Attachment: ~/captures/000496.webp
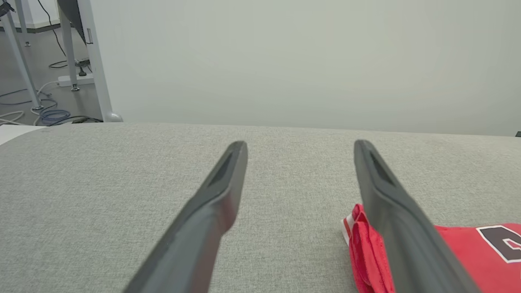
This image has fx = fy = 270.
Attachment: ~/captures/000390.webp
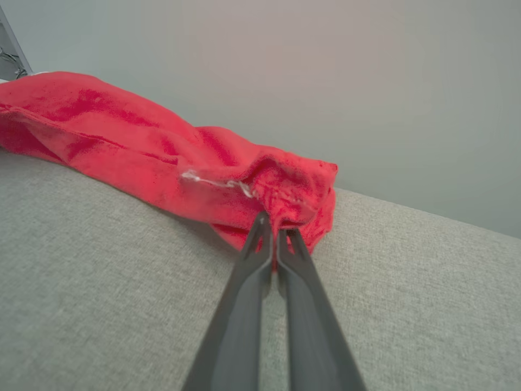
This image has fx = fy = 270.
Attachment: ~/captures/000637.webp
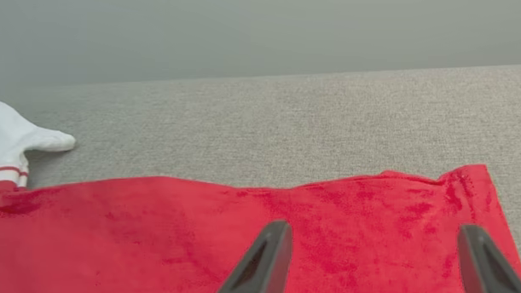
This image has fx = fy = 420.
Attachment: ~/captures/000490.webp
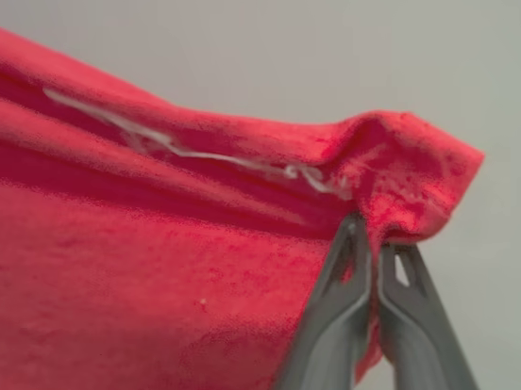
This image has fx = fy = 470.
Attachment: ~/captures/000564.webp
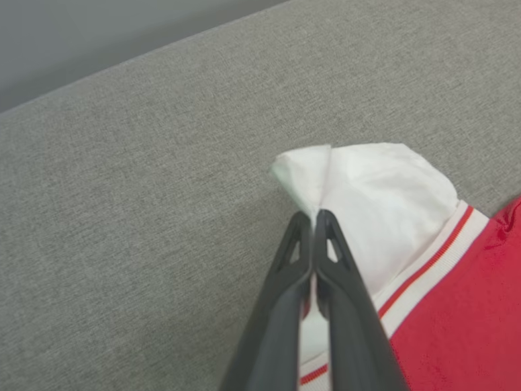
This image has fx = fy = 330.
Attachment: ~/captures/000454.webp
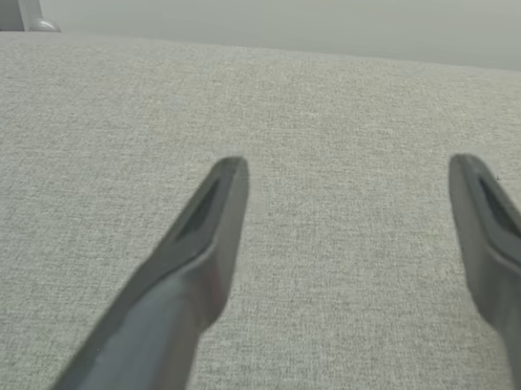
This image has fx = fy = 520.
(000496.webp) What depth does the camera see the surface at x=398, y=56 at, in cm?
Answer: 61.6
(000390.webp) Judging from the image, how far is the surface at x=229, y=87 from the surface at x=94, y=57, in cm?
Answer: 29.1
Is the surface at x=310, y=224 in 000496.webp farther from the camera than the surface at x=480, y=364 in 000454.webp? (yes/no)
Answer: Yes.
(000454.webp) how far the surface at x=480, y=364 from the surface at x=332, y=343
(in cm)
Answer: 6.2
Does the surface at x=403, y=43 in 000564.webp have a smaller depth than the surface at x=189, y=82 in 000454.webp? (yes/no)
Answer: Yes.
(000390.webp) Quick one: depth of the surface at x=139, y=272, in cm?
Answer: 15.1
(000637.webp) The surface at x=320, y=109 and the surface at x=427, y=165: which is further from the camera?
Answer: surface at x=320, y=109
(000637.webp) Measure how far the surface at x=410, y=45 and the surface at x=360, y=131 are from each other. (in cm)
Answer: 30.3
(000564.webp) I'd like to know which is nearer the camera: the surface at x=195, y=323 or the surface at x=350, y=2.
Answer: surface at x=195, y=323
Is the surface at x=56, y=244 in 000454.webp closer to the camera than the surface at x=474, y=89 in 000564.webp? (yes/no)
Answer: No.
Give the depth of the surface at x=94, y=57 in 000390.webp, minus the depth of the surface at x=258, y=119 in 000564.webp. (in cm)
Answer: 29.2
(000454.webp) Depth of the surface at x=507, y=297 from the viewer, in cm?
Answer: 7.5
